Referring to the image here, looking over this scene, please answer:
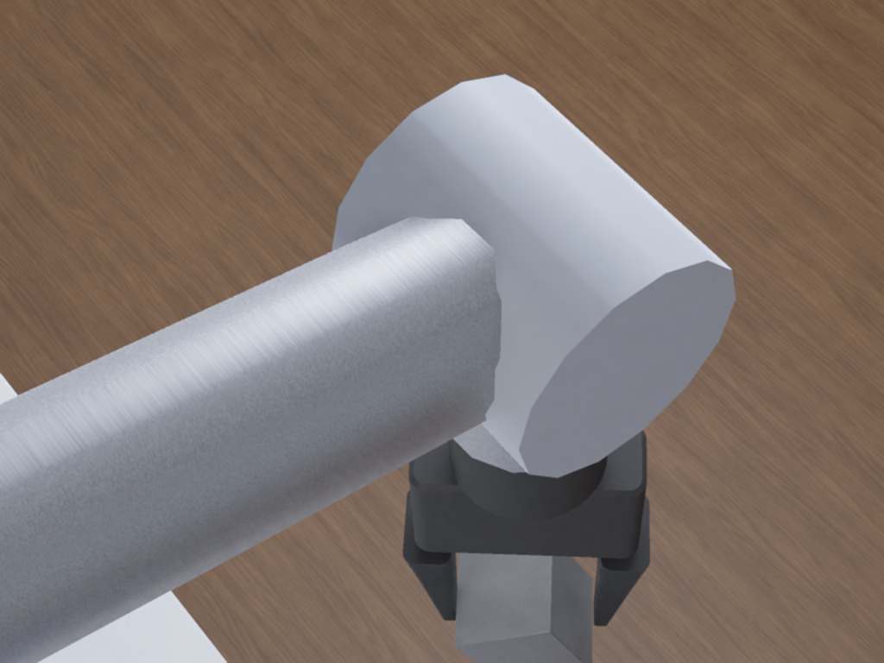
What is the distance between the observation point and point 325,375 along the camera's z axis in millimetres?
516

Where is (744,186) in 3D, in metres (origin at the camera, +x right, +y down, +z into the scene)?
(0.373, -0.179, 2.273)

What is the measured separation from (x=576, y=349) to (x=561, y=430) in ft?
0.135

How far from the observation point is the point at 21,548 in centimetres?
46.9

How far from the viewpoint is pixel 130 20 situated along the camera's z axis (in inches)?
96.37

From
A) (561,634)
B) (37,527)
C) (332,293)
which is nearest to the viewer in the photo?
(37,527)

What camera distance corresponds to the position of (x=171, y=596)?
107.8 centimetres

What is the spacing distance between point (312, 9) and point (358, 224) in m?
1.924

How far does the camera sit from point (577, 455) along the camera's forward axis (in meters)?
0.587

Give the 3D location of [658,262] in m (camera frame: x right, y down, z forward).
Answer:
(0.063, -0.020, 0.540)

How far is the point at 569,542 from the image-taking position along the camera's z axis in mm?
714

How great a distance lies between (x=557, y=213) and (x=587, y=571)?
145.6 centimetres

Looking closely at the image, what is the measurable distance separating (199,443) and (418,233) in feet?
0.331

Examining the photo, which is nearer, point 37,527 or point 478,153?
point 37,527

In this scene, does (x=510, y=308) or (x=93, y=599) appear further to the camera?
(x=510, y=308)

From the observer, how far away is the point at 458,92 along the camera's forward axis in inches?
22.77

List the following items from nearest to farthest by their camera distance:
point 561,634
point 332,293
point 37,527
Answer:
point 37,527, point 332,293, point 561,634

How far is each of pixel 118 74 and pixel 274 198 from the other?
0.299 metres

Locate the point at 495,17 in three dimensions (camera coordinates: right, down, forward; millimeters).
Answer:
(71, -416, 2443)

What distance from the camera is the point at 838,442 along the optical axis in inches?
81.10

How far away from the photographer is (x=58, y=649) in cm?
49.5

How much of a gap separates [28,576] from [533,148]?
0.664 feet

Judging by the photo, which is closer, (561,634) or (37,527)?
(37,527)
